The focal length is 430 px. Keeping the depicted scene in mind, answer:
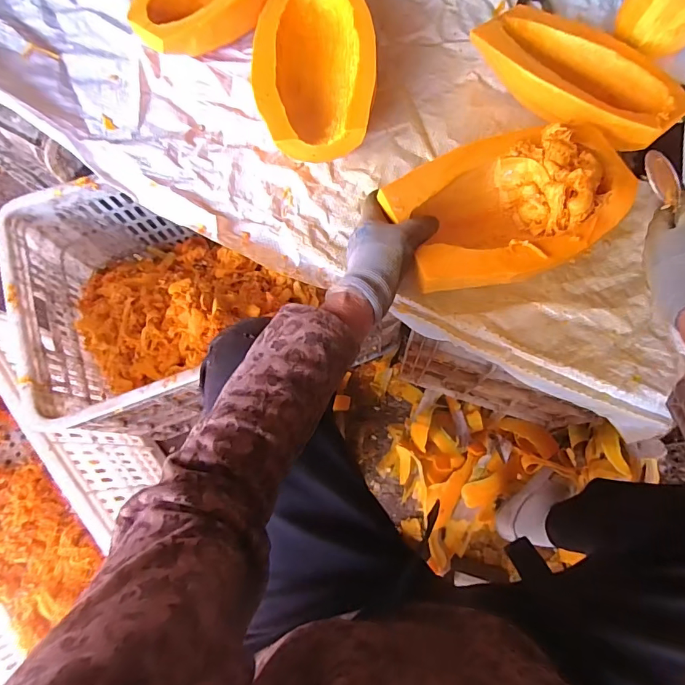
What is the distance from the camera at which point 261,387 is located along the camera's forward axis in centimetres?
36.0

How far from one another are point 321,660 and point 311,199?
474 mm

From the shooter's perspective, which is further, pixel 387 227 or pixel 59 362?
pixel 59 362

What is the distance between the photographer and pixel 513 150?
0.446m

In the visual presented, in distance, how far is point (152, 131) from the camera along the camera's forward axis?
60.5 cm

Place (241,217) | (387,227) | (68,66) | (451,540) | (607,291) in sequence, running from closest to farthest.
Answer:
(387,227), (607,291), (241,217), (68,66), (451,540)

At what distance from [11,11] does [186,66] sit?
28.2 centimetres

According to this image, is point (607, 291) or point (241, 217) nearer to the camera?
point (607, 291)

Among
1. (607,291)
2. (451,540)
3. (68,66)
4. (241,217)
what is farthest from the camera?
(451,540)

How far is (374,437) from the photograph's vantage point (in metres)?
0.834

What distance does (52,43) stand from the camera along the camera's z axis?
0.656 metres

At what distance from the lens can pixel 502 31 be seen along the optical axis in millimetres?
529

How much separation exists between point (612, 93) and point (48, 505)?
1.095 metres

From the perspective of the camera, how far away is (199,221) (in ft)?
1.853

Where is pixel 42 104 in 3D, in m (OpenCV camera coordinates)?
(-0.401, -0.324, 0.623)

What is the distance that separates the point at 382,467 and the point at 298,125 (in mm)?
590

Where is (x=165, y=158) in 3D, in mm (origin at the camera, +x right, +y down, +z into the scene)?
(-225, -240, 582)

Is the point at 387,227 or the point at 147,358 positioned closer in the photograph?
the point at 387,227

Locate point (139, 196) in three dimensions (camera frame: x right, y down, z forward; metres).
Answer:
(-0.258, -0.191, 0.585)

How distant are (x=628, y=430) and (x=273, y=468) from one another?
1.399ft

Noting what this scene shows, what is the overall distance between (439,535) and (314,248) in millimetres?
554

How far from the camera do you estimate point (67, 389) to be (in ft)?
2.172

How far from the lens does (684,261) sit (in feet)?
1.102
